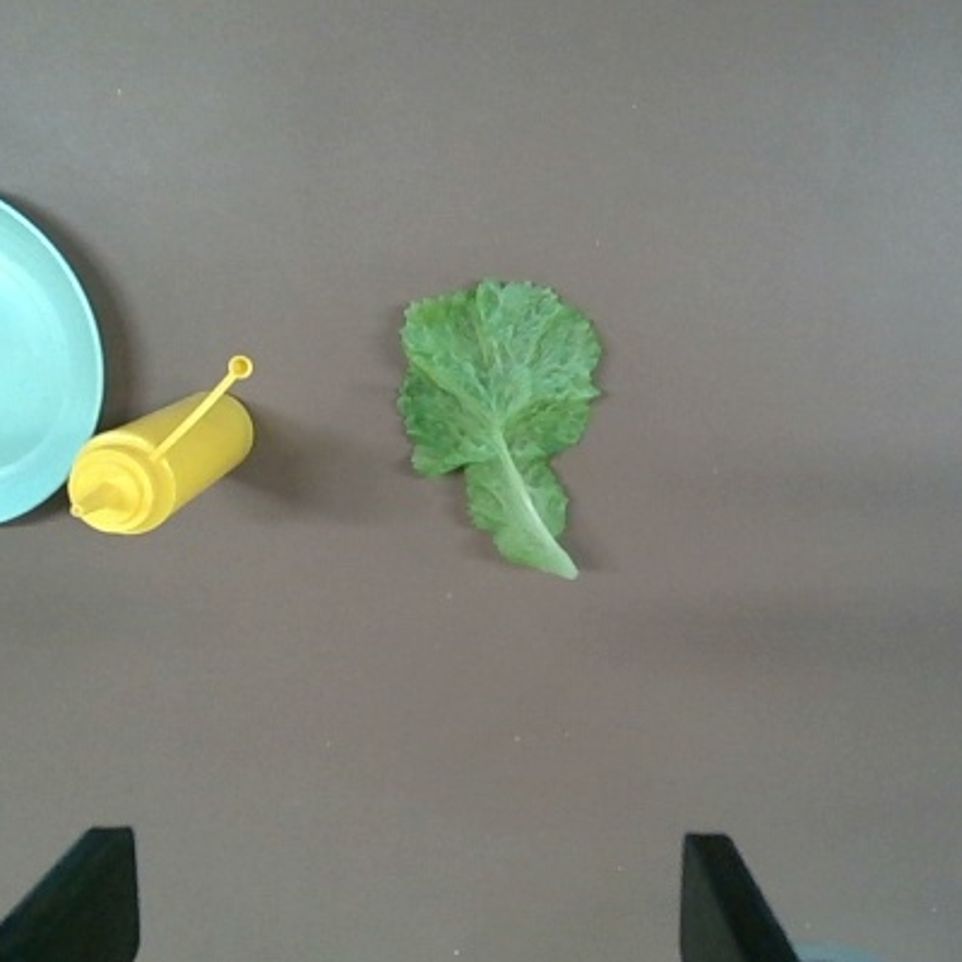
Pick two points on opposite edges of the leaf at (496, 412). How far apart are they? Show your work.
Actual size: about 13.7 cm
Endpoints: (489, 529), (505, 284)
Size in pixels = sqrt((505 - 489)^2 + (529 - 284)^2) = 246 px
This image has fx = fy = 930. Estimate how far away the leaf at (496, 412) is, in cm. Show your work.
Depth = focal length * actual size / size in pixels = 930 * 13.7 / 246 = 51.8 cm
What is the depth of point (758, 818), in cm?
60.2
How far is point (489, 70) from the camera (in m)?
0.490
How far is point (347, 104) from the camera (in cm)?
49.6
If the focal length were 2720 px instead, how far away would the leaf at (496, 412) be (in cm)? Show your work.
Depth = focal length * actual size / size in pixels = 2720 * 13.7 / 246 = 151.5 cm
